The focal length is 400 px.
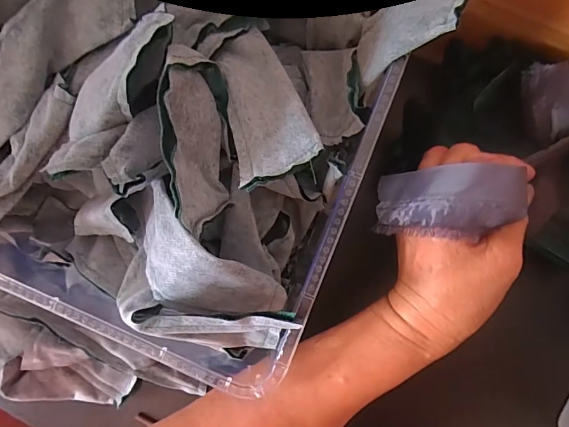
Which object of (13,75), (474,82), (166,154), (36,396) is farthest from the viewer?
(36,396)

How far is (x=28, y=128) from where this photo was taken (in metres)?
0.26

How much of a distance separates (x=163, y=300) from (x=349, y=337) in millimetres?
120

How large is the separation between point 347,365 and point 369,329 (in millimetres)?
27

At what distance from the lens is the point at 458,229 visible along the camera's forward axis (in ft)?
0.71

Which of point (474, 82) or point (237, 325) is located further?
point (474, 82)

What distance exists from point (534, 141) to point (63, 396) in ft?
1.57

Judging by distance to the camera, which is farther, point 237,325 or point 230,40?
point 230,40

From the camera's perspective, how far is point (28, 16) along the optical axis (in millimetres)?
250

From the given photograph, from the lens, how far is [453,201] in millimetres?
220

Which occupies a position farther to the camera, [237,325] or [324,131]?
[324,131]

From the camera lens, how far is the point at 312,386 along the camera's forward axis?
0.25 m

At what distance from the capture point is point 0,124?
26.2cm

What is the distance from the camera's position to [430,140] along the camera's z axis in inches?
12.14

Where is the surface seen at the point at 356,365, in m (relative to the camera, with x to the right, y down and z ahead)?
(0.044, 0.094, 0.247)

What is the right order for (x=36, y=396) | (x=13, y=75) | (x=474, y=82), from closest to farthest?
1. (x=13, y=75)
2. (x=474, y=82)
3. (x=36, y=396)

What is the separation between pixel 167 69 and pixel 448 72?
0.816 feet

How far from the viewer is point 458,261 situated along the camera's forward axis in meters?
0.23

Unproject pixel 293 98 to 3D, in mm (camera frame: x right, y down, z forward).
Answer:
(5, -71, 246)

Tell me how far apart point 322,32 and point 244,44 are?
7.2 cm

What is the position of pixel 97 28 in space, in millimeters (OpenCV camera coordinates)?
(-119, -118, 255)

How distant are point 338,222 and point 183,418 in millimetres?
164

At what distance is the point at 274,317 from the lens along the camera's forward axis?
227 millimetres
